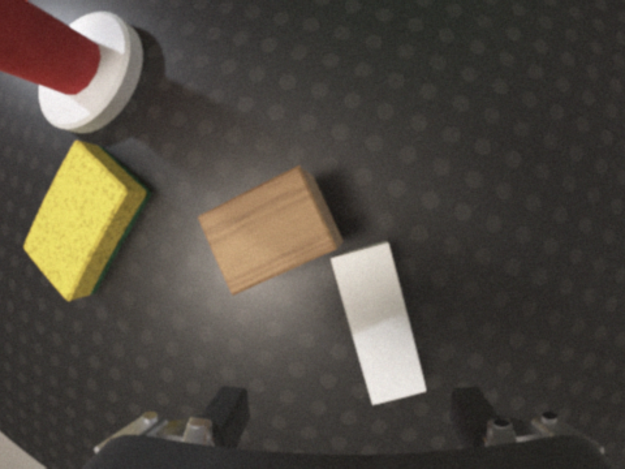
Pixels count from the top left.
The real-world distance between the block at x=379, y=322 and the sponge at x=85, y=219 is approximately 18.8 cm.
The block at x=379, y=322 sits 20.8 cm from the camera.
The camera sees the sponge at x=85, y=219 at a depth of 21.7 cm.
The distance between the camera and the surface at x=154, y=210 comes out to 24.4 cm.
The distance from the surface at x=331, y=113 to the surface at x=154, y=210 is 12.9 cm.
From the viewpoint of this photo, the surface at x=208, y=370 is 24.3 cm away.
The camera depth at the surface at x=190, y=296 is 24.2 cm.
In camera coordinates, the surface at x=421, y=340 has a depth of 22.4 cm.
